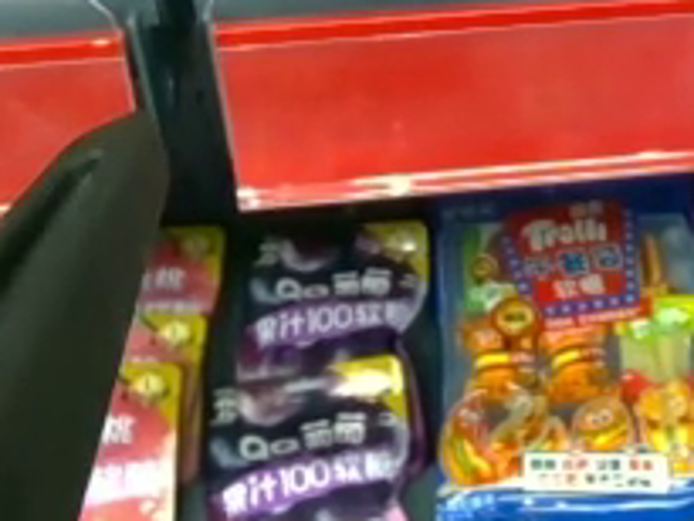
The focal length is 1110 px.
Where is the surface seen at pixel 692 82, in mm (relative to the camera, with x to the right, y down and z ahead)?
(74, -38, 228)

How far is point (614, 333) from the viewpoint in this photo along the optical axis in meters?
0.612

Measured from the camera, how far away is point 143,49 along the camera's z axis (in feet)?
0.796

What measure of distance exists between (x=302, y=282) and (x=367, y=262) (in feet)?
0.132

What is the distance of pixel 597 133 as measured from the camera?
0.768 feet

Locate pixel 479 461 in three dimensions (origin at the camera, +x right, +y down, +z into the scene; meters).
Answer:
(0.070, 0.105, 0.579)

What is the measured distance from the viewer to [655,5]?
0.731ft

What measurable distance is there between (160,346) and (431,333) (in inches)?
6.05

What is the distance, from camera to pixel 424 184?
0.790 feet

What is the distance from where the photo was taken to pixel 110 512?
60.0 centimetres

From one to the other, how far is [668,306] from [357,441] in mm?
191

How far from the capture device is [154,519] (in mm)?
597

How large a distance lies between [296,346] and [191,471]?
90 mm

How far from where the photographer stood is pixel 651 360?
60.1cm

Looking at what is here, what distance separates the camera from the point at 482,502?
571 millimetres

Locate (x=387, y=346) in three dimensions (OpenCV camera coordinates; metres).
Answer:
(0.025, 0.050, 0.644)

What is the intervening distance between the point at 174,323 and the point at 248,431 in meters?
0.083
